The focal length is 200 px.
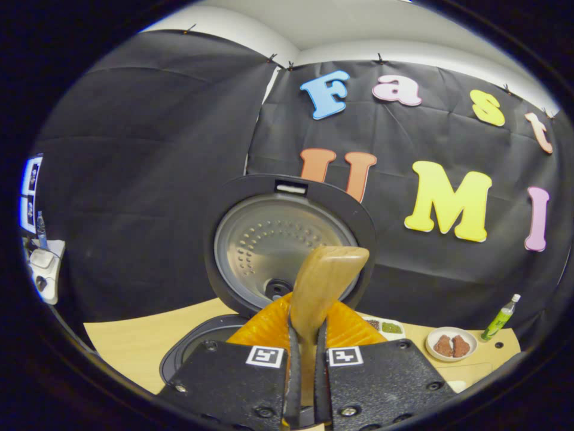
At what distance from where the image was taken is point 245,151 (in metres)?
0.855

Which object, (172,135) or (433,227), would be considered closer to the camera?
(433,227)

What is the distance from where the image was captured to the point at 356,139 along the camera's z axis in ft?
2.293

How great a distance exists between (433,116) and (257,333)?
97.6cm

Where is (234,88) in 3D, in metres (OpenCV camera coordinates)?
(-0.252, -0.647, 0.656)

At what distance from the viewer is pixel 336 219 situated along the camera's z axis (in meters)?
0.221

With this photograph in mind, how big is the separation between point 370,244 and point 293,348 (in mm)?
161

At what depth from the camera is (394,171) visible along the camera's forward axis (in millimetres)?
623

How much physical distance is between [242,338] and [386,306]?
2.335 ft

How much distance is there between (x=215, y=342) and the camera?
66 mm

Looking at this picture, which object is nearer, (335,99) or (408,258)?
(408,258)

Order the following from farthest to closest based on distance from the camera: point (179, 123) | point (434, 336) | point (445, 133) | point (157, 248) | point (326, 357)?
point (157, 248), point (179, 123), point (445, 133), point (434, 336), point (326, 357)

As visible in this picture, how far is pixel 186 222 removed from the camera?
2.478ft

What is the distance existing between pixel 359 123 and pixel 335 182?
33.0 centimetres

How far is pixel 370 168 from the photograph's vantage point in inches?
26.28

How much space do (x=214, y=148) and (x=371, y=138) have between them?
0.660 metres

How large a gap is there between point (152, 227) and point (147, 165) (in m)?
0.331

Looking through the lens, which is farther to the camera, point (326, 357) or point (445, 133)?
point (445, 133)

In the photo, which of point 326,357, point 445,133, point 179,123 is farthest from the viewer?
point 179,123

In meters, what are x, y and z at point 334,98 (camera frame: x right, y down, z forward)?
(0.217, -0.656, 0.753)

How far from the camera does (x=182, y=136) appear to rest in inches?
26.59

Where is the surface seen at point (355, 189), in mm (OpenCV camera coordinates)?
(259, -114, 687)

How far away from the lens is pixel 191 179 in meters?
0.710
